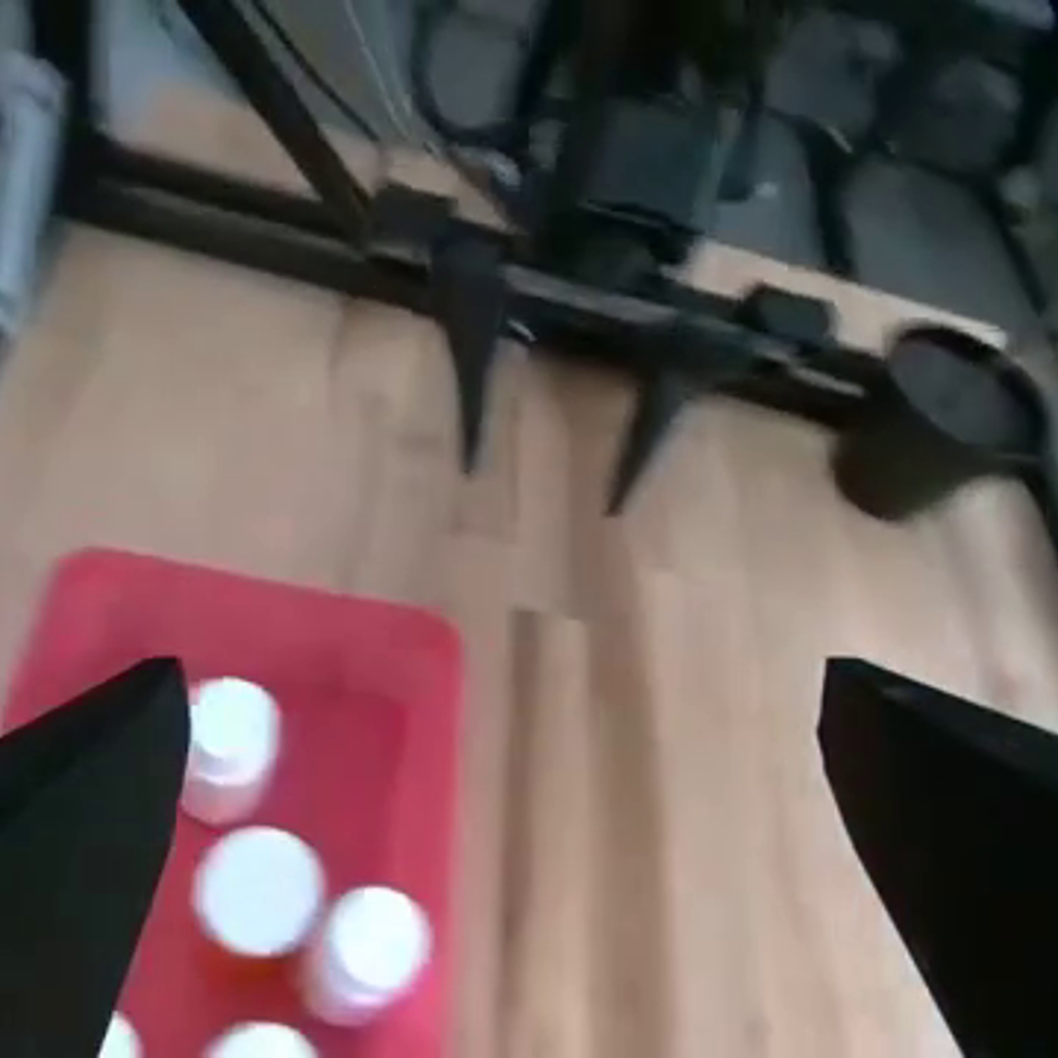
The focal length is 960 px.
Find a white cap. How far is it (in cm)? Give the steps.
Location: (257, 877)
Edge pixels: (258, 827), (258, 956)
Size in the image = 956 − 827 = 129 px
Actual size ≈ 4.6 cm
Distance from the camera = focal length × actual size ÷ size in the image = 960 × 4.6 ÷ 129 = 34.2 cm
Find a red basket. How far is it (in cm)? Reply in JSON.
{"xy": [357, 659], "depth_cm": 47.8}
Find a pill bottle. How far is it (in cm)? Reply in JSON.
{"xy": [230, 706], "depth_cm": 38.9}
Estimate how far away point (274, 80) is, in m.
0.561
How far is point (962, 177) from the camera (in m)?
3.010
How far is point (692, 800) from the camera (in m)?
0.502
